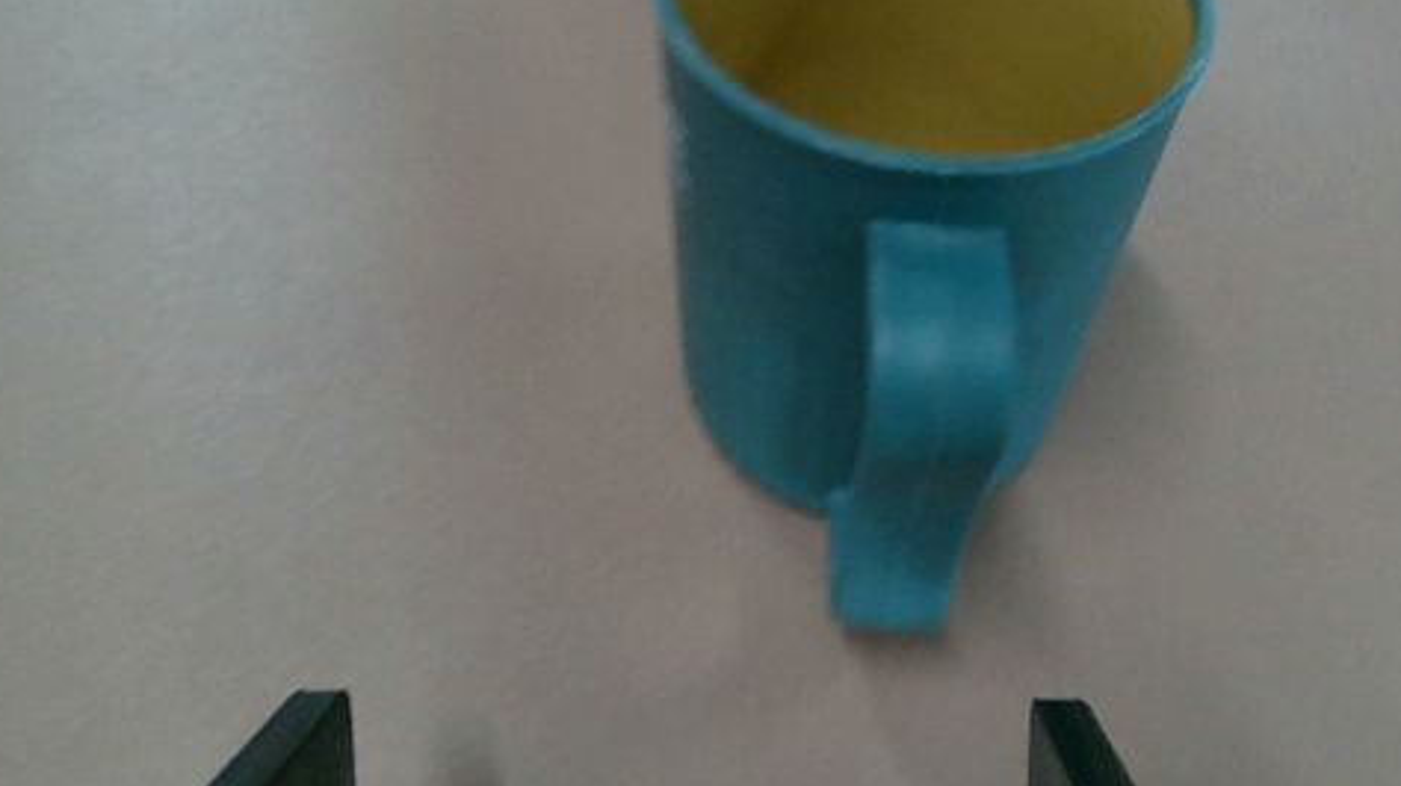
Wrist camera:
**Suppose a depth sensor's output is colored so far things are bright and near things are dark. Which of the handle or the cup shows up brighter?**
the cup

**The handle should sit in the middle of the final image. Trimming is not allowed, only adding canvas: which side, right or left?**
right

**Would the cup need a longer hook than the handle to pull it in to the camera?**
yes

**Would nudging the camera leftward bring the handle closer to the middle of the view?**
no

